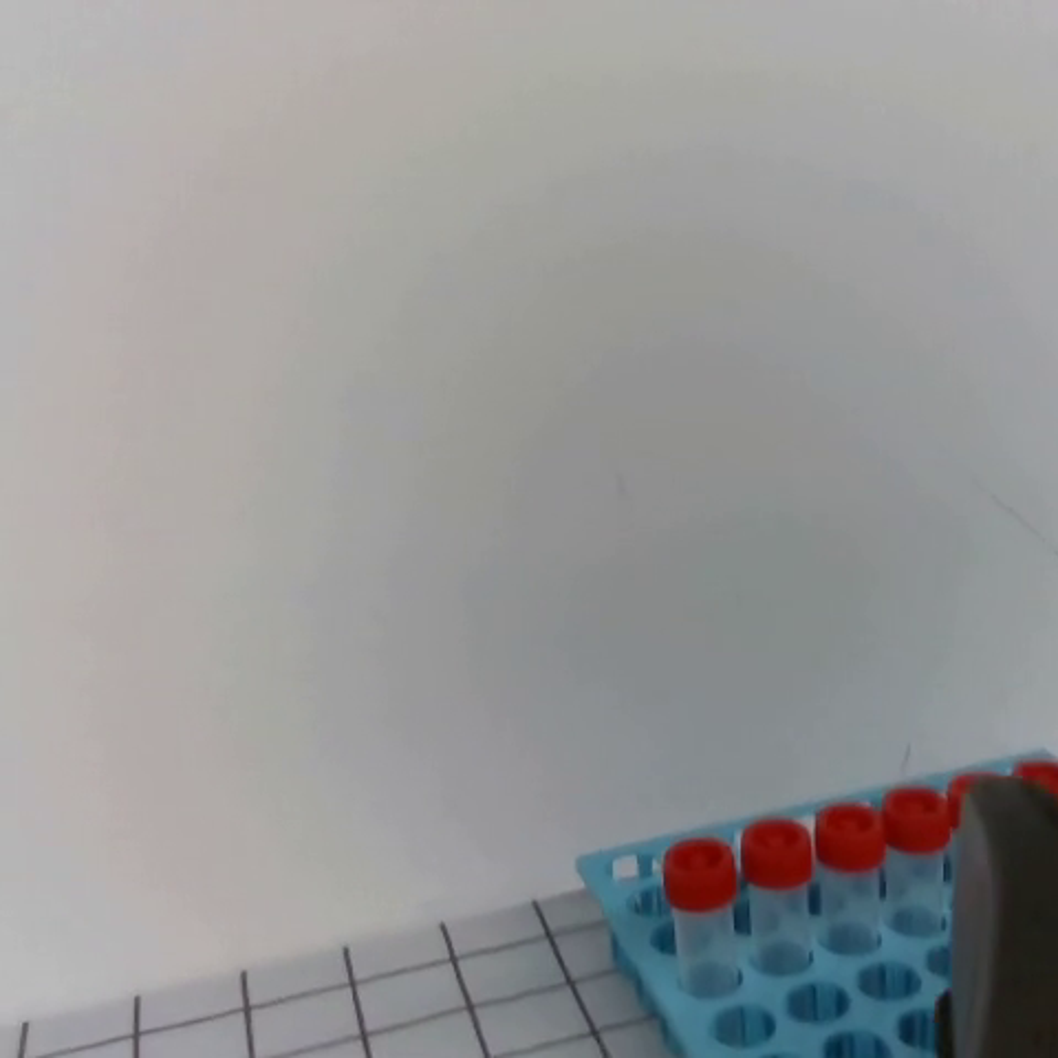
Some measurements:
### The blue rack at (854, 1003) should sit in the middle of the final image. Trimming is not allowed, only adding canvas: which side, right or left?
Right

### If the photo were rotated 360 degrees, which side would the red cap at (697, 871) end up on, right or left?
Right

